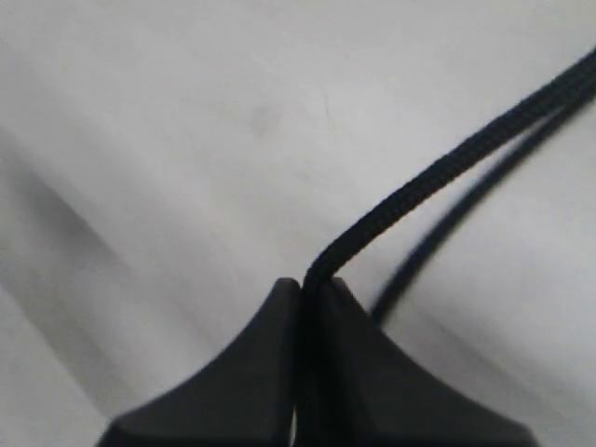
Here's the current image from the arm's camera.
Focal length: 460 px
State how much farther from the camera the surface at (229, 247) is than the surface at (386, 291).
That's about 0.034 m.
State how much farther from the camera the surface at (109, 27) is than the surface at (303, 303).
That's about 0.173 m.
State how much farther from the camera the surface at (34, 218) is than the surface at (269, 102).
That's about 0.056 m.
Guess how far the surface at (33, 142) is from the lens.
The depth is 0.302 m.
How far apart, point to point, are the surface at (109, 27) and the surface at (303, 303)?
Straight line: 0.249 m.
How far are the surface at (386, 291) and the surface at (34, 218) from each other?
Best guess: 0.226 m.
